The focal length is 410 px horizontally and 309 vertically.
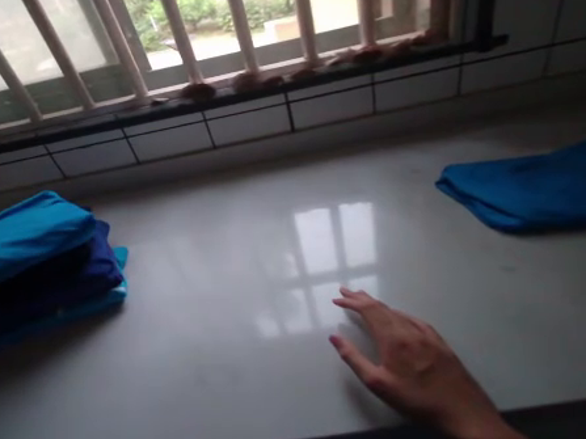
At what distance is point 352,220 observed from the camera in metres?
1.124

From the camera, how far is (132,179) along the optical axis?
760 millimetres

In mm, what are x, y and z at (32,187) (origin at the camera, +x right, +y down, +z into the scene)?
(-501, -67, 717)

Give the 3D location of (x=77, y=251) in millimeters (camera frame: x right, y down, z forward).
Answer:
(-271, 62, 503)

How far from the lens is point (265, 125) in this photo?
0.747 metres

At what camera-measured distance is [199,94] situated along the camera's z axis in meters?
0.658

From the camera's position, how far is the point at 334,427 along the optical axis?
43.5 cm

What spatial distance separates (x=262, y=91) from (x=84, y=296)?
502mm

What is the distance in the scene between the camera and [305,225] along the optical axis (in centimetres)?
106.2

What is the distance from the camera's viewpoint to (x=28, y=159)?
0.664 m

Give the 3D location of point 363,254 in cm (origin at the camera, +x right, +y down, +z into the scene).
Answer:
(17.3, 11.3, 126.9)

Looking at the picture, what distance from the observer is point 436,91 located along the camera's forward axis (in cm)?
79.3

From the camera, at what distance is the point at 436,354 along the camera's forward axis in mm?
436
